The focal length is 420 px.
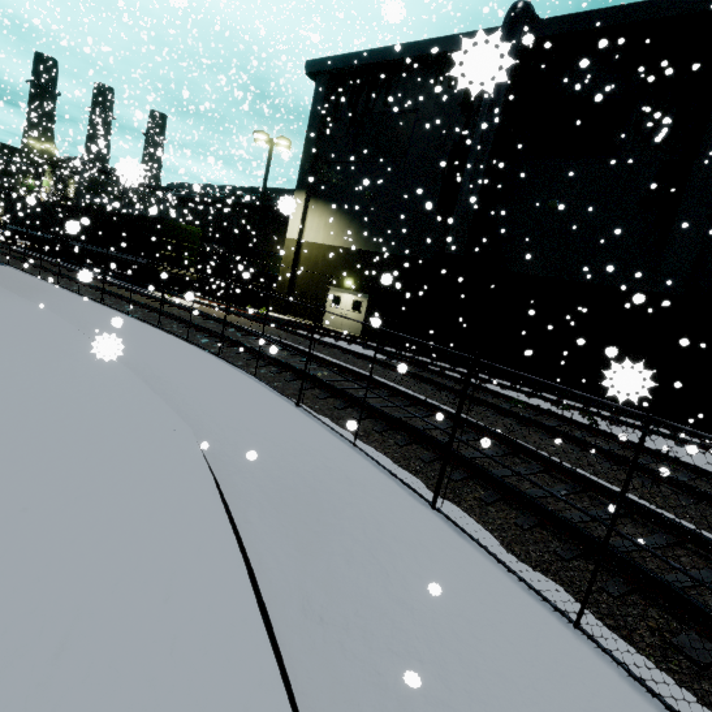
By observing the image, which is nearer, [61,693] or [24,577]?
[61,693]

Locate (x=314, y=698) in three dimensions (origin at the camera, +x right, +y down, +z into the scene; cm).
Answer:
(-31, 247, 298)

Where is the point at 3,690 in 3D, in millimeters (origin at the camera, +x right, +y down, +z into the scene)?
(-1855, 1756, 2073)

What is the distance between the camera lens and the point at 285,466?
6.01 meters

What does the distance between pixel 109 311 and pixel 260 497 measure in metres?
12.7

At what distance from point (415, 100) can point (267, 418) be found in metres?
22.1

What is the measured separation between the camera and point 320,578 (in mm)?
4142

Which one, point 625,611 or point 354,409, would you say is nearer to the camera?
point 625,611

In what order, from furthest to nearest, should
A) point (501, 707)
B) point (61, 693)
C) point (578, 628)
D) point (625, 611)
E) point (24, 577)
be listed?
point (625, 611) > point (578, 628) > point (501, 707) > point (24, 577) > point (61, 693)

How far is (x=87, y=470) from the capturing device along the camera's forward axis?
166 inches

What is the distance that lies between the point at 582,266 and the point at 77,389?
1954 centimetres

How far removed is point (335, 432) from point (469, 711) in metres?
5.03

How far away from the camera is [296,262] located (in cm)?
2749

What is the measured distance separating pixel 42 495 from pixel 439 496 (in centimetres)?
479

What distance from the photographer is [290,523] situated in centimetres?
501

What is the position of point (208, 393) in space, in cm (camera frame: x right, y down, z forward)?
(-297, 76, 817)

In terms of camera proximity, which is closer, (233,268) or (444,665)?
(444,665)

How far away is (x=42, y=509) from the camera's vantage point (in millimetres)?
3452

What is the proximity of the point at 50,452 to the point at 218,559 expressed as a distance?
249 centimetres

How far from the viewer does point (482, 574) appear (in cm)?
444

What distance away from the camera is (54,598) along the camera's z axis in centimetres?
267

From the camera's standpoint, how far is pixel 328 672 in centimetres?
319

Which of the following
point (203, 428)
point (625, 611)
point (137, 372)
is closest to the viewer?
point (625, 611)
